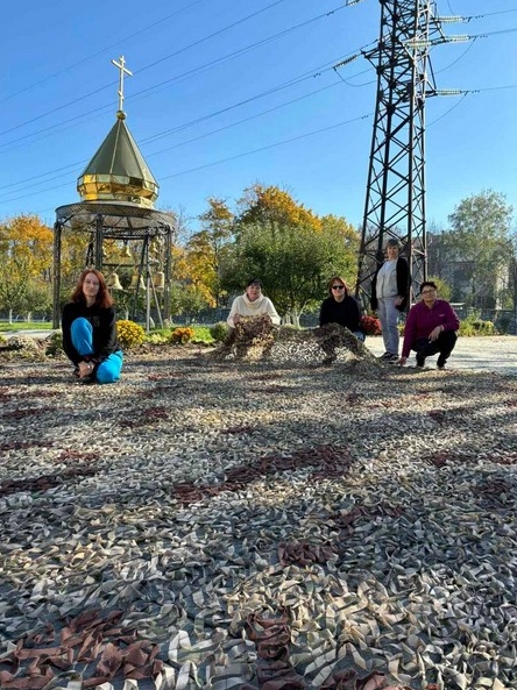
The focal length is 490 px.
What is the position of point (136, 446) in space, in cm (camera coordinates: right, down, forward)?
(-77, 64, 312)

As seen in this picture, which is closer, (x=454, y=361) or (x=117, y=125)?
(x=454, y=361)

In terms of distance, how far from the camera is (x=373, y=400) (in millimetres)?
4764

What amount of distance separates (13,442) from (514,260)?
1975 inches

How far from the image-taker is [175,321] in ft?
113

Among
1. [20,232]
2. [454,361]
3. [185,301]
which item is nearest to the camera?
[454,361]

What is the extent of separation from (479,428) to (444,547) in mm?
2124

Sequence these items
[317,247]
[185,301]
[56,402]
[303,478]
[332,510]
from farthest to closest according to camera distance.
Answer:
[185,301], [317,247], [56,402], [303,478], [332,510]

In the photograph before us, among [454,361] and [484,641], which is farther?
[454,361]

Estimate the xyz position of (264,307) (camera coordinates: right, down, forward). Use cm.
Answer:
(10, -59, 786)

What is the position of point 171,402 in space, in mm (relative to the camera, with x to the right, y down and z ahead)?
(-808, 531, 4579)

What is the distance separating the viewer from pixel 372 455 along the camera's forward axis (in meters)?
2.98

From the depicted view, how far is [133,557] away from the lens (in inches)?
68.2

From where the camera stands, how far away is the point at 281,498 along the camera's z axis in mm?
2277

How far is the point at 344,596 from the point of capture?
1523mm

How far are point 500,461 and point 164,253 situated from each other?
47.5 feet

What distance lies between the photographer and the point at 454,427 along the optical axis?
3731 millimetres

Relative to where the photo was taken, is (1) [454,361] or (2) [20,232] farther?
(2) [20,232]

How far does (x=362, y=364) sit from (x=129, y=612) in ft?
19.0

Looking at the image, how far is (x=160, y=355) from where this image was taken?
9.24 m

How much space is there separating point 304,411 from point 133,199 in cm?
1065

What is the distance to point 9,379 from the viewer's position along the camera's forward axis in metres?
5.98

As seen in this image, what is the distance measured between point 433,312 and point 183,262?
2962 centimetres
